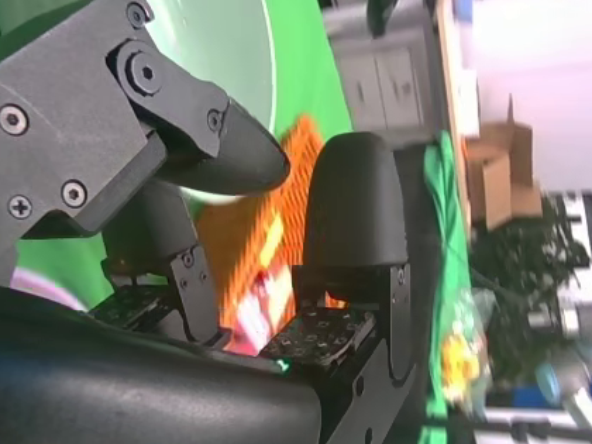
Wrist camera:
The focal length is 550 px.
lens-to-spot at (506, 275) distance (mm)	3914
lens-to-spot at (57, 21) distance (mm)	96
lens-to-spot at (426, 131) distance (mm)	2335
lens-to-spot at (90, 21) distance (mm)	99
lens-to-spot at (34, 154) distance (mm)	90
lens-to-spot at (422, 391) distance (mm)	967
